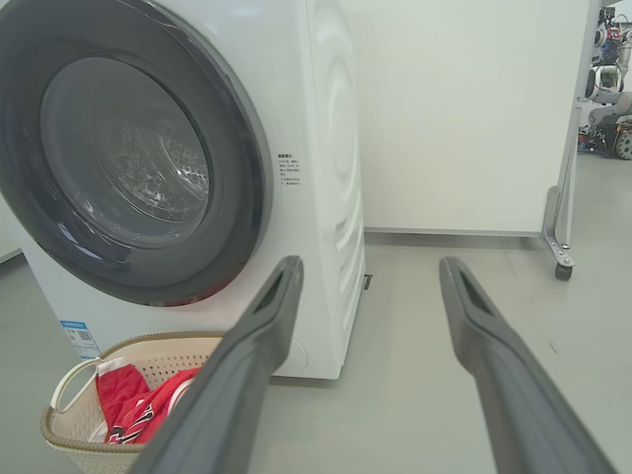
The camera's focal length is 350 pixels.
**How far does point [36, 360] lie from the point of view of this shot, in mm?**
Roughly 893 mm.

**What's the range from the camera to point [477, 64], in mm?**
I'd estimate 937 mm.

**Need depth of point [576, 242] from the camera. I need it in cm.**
Close to 104.4 cm.

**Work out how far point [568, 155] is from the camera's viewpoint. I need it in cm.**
I'd say 94.7 cm.

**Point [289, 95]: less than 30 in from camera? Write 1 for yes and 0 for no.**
1

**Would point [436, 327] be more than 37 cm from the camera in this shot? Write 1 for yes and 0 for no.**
1

